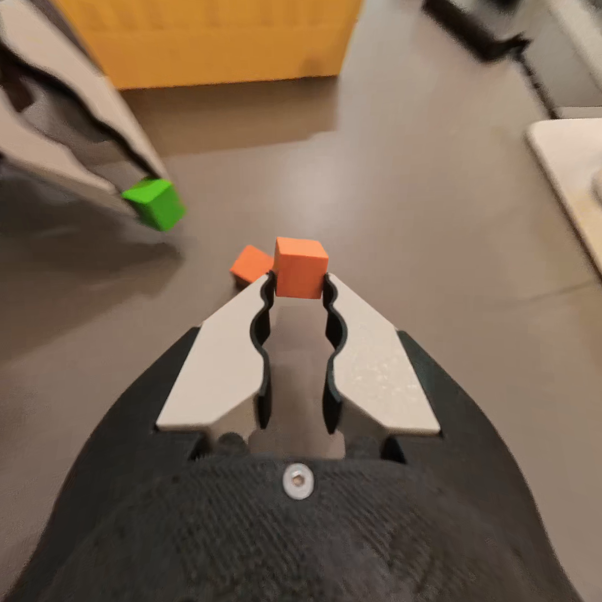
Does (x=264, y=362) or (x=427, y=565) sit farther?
(x=264, y=362)

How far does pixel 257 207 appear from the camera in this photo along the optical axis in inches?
9.60

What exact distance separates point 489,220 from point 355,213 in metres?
0.14

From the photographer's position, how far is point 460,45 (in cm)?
34.5

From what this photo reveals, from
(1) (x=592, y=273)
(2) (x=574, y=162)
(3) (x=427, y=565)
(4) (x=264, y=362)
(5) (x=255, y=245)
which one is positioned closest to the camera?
(3) (x=427, y=565)

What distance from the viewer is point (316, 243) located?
0.15 metres

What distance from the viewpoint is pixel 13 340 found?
191 millimetres

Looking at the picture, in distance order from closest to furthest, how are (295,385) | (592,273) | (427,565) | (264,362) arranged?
1. (427,565)
2. (264,362)
3. (295,385)
4. (592,273)

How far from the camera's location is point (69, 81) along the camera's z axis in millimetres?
145

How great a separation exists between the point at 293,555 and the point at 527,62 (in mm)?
559

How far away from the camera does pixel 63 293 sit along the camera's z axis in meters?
0.20

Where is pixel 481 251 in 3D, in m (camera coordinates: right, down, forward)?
(0.175, -0.048, 0.255)

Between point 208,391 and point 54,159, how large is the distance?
0.553ft

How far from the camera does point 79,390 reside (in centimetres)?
18.6

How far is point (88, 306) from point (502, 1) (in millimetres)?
666

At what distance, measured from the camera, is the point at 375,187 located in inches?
10.42

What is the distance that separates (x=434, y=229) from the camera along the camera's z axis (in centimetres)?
25.7

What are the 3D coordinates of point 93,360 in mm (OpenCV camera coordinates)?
(-152, 43, 192)

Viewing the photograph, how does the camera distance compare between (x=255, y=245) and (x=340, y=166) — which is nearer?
(x=255, y=245)

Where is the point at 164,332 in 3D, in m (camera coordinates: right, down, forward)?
(-0.105, 0.024, 0.203)

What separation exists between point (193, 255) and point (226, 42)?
0.20 metres

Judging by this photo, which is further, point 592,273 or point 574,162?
point 574,162

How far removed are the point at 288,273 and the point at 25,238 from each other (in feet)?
0.76
